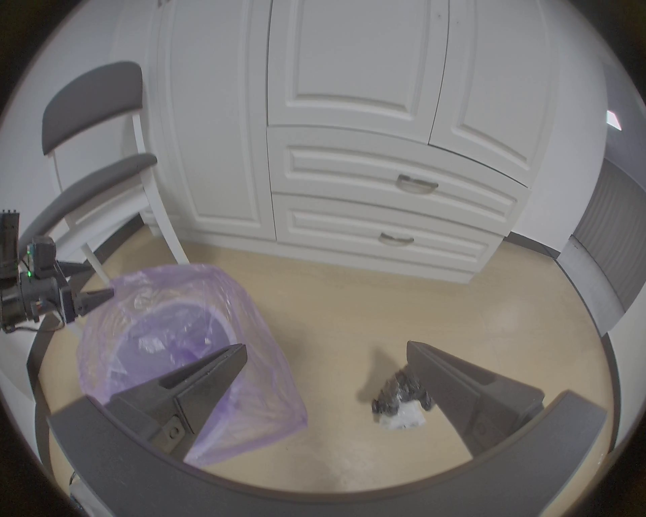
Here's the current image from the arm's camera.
Estimate the distance between the camera and point <283, 110>. Give it in mm.
It's roughly 335 mm from the lens.

Point <248, 149> is how far from point <283, 110> in mm?
143 mm

Which one is more distant from the lens: point <172, 187> or point <251, 146>?
I'd go with point <172, 187>.

Let me know the depth of point <248, 149>. Give it in mm.
Somewhere near 409 mm.

Find the depth of point <369, 336>. Give it in mm.
About 452 mm from the camera.

Estimate the distance between the camera and point <290, 214>. Give it in mm.
Around 532 mm.

Distance from camera to point <377, 373>: does it exceed 590 mm? Reply YES or NO.
NO

Point <369, 336> and point <290, 214>: distance in mm?
I'd say 430 mm.

